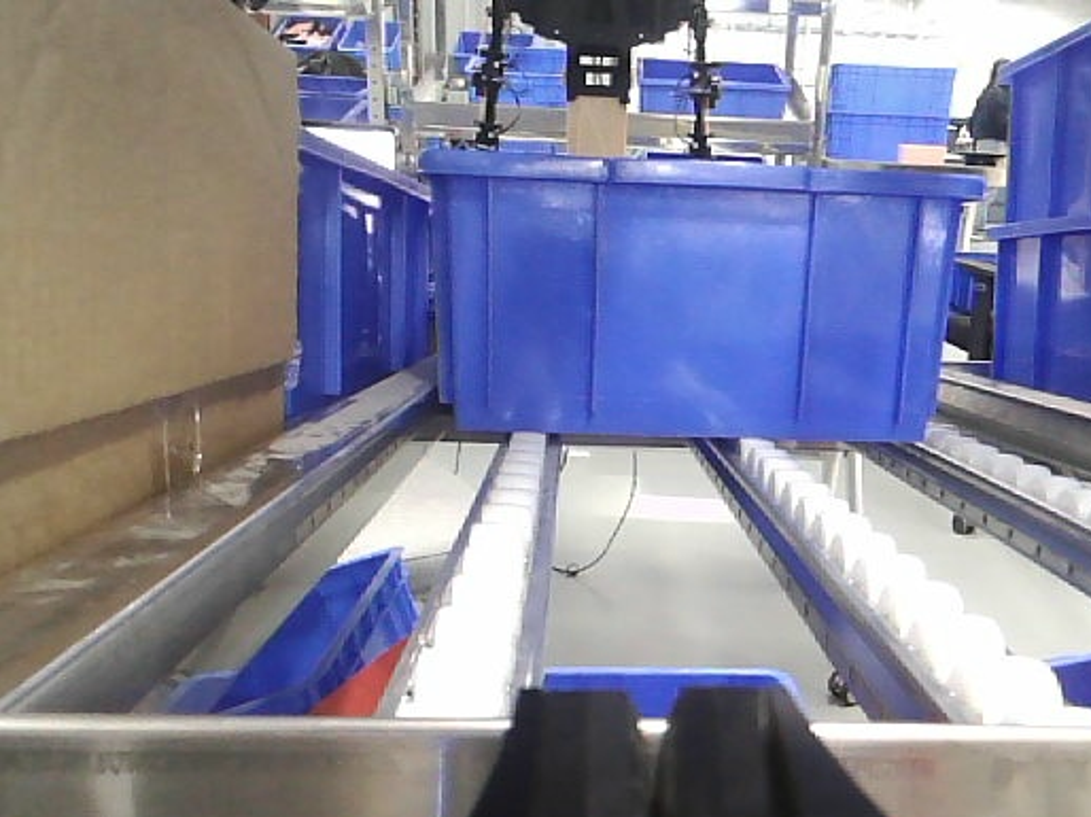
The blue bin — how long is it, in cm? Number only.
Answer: 33.6
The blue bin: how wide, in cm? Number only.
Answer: 17.7
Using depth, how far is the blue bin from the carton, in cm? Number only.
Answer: 40.5
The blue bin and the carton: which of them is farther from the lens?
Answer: blue bin
